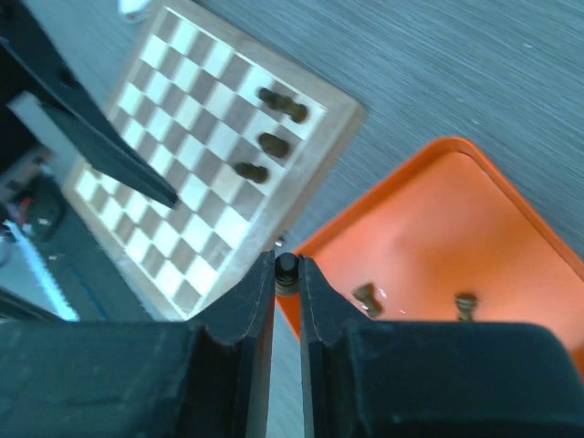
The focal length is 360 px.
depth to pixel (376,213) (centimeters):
30.7
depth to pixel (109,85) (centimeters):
46.8
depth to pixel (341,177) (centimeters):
32.4
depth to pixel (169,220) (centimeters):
38.0
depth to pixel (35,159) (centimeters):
21.0
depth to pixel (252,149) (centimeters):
33.7
